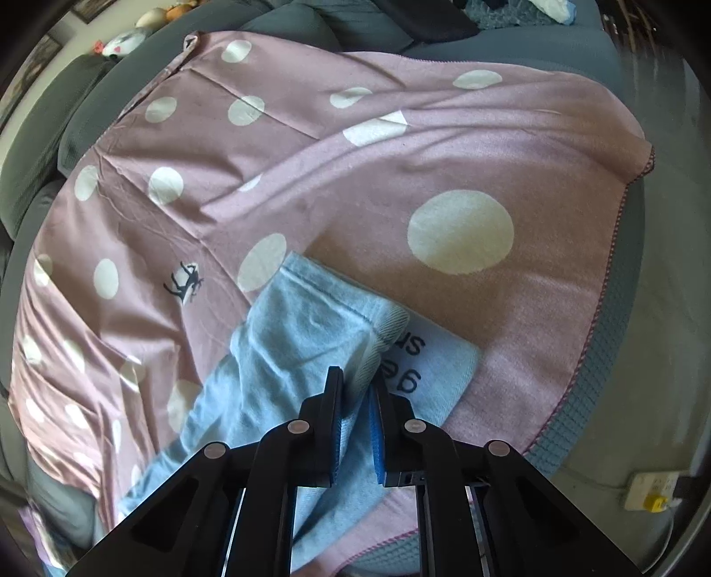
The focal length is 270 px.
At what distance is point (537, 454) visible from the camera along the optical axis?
0.336 ft

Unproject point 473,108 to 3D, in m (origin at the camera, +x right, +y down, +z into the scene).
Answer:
(0.106, -0.174, 0.180)

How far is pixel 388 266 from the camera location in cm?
17.6

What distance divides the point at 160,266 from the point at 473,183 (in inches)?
17.27

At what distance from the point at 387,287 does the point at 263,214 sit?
0.218 meters

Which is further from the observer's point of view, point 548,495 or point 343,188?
point 343,188

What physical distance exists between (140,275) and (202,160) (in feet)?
0.700

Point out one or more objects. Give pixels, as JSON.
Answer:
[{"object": "wall socket", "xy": [651, 491]}]

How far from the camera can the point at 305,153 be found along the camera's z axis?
0.288 m

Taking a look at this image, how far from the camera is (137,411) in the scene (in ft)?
0.985

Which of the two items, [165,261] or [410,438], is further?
[165,261]

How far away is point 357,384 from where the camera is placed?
11.9 centimetres

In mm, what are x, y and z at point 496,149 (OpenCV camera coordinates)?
(109, -119, 165)

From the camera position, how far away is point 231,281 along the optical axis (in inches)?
10.83

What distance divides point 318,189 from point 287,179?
2.76 inches

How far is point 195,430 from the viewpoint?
0.197 metres

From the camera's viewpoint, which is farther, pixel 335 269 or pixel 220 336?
pixel 220 336

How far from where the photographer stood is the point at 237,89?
1.166 feet
